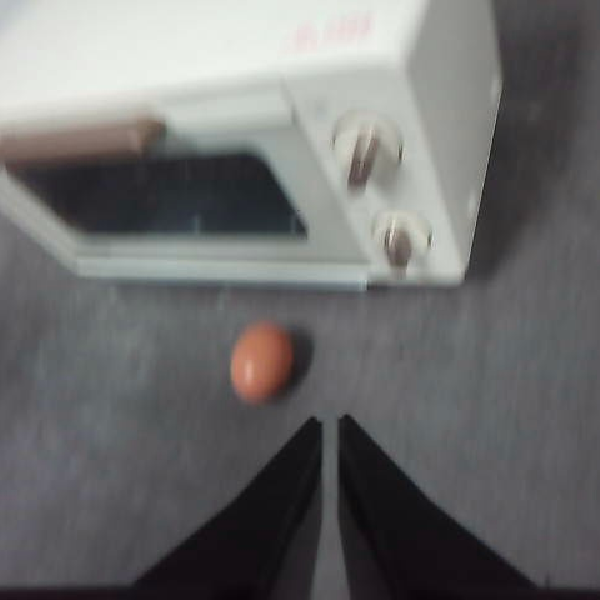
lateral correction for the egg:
left
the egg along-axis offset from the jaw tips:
246 millimetres
